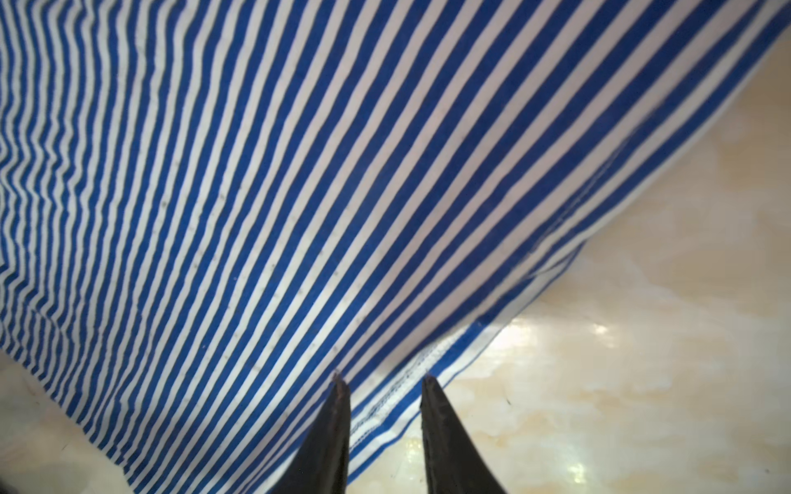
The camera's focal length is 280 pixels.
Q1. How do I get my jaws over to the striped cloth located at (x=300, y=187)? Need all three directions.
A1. left by 3.8 cm, up by 5.3 cm, forward by 5.2 cm

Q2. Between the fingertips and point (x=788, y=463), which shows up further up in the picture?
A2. the fingertips

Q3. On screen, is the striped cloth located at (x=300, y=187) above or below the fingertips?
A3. above

